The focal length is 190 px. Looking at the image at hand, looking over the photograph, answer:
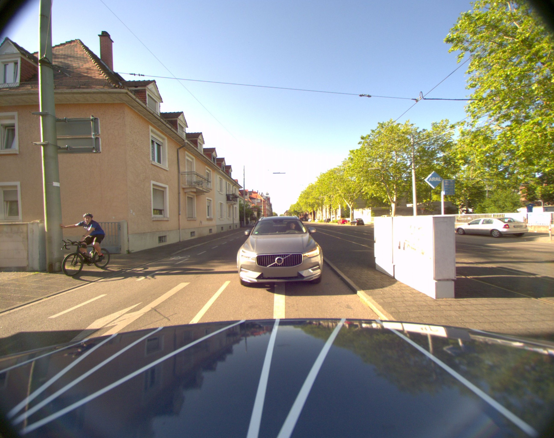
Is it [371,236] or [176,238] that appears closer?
[176,238]

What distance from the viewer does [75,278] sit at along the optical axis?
18.8 ft

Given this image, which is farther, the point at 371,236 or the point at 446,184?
the point at 446,184

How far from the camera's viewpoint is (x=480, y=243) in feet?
34.7

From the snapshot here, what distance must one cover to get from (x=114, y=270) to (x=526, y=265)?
13.3 metres

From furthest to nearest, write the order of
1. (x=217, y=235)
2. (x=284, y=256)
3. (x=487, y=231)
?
(x=217, y=235)
(x=487, y=231)
(x=284, y=256)

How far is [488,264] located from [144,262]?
12.3m

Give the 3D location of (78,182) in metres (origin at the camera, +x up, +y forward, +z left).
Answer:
(1.84, 9.21, 9.45)

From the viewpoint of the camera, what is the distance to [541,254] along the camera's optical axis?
718cm

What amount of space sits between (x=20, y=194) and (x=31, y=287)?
7.70 m

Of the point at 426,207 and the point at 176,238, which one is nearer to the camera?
the point at 176,238

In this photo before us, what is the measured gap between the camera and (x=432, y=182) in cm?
2366

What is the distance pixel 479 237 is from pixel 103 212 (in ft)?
80.2

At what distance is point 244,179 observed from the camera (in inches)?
1524

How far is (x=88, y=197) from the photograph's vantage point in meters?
9.21

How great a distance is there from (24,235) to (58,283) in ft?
6.46

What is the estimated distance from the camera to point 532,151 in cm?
1341

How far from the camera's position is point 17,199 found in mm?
9342

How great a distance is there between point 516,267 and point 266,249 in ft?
23.7

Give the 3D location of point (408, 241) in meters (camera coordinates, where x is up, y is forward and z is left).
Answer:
(-0.40, 3.80, -2.54)

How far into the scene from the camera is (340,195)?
4746 cm

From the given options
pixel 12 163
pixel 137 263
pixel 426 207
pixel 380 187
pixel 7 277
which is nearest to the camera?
pixel 7 277

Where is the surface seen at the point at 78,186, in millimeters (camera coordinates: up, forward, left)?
(1630, 9209, 9437)
